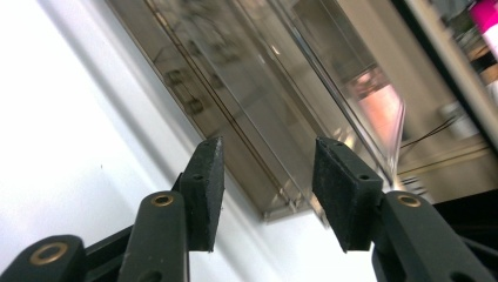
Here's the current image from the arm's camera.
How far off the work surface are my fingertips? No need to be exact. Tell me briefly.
The drop is 3 inches.

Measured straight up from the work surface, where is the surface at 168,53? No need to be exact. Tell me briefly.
Its height is 1 inch.

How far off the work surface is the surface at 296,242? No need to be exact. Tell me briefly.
Its height is 0 inches.

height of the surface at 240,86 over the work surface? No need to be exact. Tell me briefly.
It's 2 inches up.

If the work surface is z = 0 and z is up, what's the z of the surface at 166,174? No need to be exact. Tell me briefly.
Its height is 0 inches.

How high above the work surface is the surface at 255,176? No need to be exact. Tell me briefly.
Its height is 1 inch.

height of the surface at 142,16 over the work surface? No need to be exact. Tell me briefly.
It's 1 inch up.

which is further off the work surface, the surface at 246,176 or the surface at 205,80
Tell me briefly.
It's the surface at 205,80.

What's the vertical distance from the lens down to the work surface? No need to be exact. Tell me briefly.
The camera is at 6 inches.

